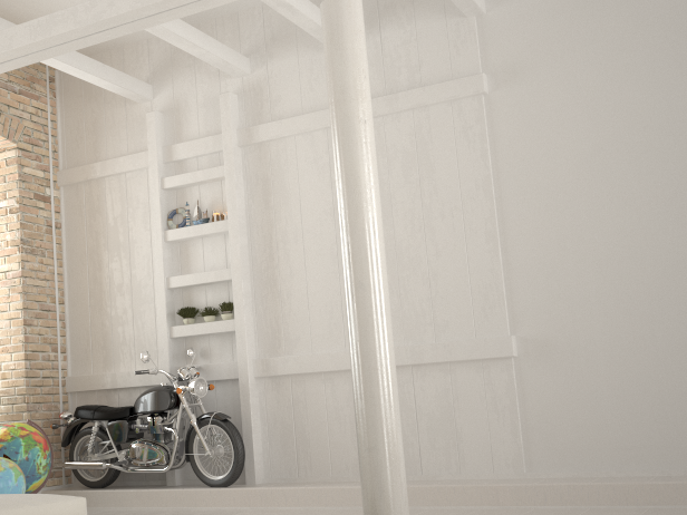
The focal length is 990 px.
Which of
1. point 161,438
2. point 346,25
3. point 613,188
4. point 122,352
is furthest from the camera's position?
point 122,352

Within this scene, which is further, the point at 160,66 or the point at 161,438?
the point at 160,66

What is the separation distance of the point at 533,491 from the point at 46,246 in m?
5.44

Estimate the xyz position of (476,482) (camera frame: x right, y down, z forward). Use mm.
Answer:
(1033, 1782, 8158)

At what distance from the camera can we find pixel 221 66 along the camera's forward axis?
9.40 m

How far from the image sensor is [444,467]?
859 centimetres

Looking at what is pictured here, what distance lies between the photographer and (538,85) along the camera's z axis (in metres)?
8.66

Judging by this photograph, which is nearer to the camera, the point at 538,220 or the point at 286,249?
the point at 538,220

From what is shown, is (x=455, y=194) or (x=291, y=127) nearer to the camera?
(x=455, y=194)

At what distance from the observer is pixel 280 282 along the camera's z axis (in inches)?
369

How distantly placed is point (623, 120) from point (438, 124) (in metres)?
1.49

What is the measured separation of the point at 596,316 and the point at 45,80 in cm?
615

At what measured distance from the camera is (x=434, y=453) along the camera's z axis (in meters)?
8.64

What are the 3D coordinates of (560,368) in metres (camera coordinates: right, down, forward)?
(1.70, 0.89, 8.34)

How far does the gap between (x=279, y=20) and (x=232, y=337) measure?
309 centimetres

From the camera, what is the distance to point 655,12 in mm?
8365

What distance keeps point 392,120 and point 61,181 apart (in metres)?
3.72

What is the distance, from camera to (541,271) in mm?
8487

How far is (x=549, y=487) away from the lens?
770 cm

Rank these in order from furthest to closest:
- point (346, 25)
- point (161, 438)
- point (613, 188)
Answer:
point (161, 438) → point (613, 188) → point (346, 25)

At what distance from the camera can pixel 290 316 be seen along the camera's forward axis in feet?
30.5

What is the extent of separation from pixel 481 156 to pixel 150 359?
3.46 metres

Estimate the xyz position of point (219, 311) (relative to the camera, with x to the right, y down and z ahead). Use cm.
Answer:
(-120, 53, 960)
